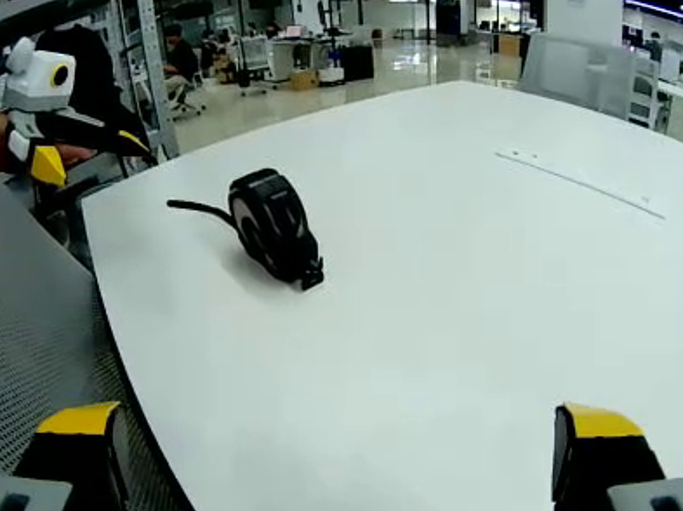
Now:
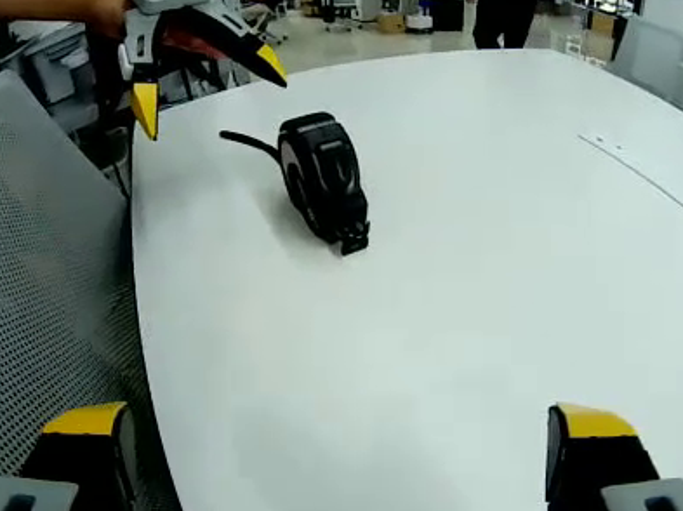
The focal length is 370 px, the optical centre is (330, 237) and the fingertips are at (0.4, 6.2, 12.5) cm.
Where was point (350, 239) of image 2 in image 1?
[307, 276]
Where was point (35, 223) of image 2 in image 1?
[11, 296]
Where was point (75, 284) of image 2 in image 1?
[57, 351]
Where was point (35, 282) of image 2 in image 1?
[20, 350]
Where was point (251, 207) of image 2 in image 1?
[208, 261]
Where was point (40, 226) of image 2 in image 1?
[16, 299]
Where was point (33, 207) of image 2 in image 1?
[7, 282]
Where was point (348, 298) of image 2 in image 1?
[315, 325]
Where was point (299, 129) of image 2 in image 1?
[249, 185]
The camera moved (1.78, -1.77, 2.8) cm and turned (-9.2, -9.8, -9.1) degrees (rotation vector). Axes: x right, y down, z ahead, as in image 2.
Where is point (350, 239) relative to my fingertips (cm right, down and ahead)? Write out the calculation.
In image 1: (307, 276)
Lens distortion: small
Corrected for the turn = (307, 276) rotated by (9.2, 9.8, 9.1) degrees = (369, 217)
Shift in y = 217 − 239 = -22 px
Pixels from centre = 217 − 237 = -20 px
Depth = (focal length × move down − pixels from centre × move ahead) ÷ shift = (370 × (-1.77) − (-20) × 2.8) ÷ (-22) = (-654.9 − (-56)) ÷ (-22) = -598.9 ÷ (-22) = 27.2 cm
Right of the camera = (x − centre x) × depth ÷ focal length = (350 − 330) × 27.2 ÷ 370 = 1.5 cm
Down from the camera = (y − centre y) × depth ÷ focal length = (239 − 237) × 27.2 ÷ 370 = 0.1 cm
Offset = (right, down, depth) − fingertips = (1.5, 0.1, 27.2) − (0.4, 6.2, 12.5) = (1.1, -6.1, 14.7) cm
Between the fingers? no
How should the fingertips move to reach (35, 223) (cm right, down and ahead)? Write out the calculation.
In image 1: (11, 296)
Lens distortion: too large to triangulate
Estimated depth ≈ 20.7 cm
Right of the camera ≈ -21.6 cm
Down from the camera ≈ -1.0 cm
Offset = (right, down, depth) − fingertips = (-21.6, -1.0, 20.7) − (0.4, 6.2, 12.5) = (-22.0, -7.2, 8.2) cm
Between the fingers? no
